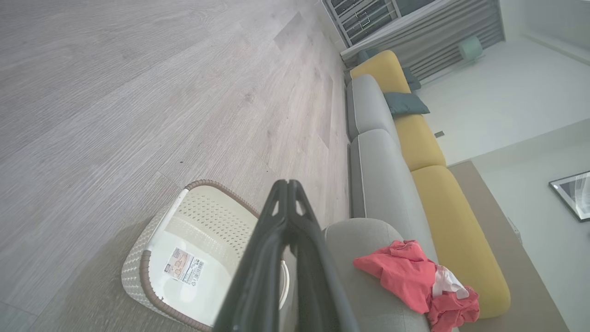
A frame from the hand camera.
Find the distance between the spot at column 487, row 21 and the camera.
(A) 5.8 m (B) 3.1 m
(B) 3.1 m
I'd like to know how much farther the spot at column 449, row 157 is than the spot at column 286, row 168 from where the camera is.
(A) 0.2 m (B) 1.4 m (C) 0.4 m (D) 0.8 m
(B) 1.4 m
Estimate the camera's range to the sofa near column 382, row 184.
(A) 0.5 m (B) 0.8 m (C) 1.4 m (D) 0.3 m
(C) 1.4 m
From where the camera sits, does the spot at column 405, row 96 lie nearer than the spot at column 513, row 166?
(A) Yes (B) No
(B) No
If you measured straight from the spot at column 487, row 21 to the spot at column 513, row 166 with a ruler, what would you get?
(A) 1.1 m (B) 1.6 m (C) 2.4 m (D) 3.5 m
(C) 2.4 m
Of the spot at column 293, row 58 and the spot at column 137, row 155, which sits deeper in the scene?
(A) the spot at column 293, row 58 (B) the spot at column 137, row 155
(A) the spot at column 293, row 58
